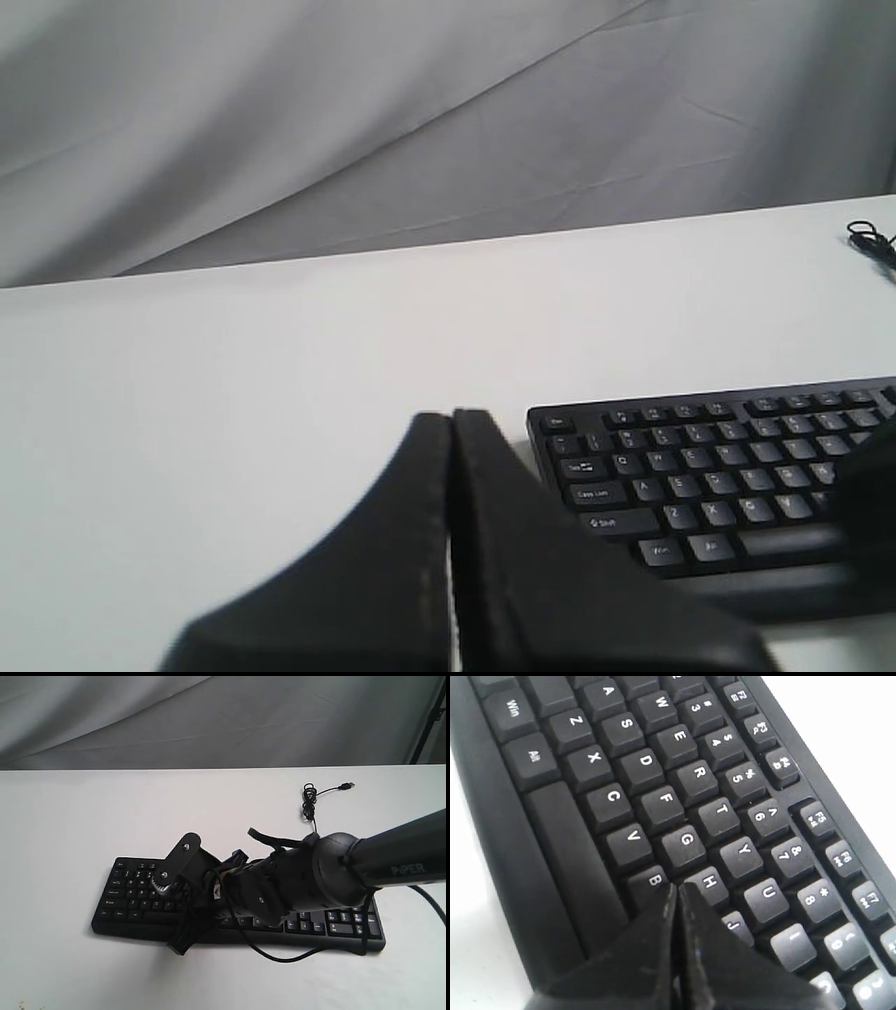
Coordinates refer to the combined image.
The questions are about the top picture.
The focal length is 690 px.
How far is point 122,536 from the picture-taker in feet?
1.21

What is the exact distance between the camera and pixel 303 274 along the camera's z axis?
1.998 feet

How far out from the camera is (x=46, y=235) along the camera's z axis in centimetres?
86.3

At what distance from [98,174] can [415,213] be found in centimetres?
40.9

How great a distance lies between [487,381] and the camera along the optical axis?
1.547 ft

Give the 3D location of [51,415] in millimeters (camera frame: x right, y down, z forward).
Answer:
(-261, 73, 460)

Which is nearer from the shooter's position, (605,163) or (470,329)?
(470,329)

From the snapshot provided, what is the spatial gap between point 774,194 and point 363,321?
0.81 m

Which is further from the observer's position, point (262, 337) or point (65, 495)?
point (262, 337)

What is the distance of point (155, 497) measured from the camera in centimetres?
39.3

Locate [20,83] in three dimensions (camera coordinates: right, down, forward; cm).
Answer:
(-47.1, -24.6, 77.2)

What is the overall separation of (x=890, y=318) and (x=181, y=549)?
1.665 ft

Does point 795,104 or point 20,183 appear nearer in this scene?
point 20,183

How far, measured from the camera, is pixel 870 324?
0.51 meters

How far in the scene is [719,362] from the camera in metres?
0.48

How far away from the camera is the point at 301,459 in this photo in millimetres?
412

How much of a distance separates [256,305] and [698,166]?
75.3cm
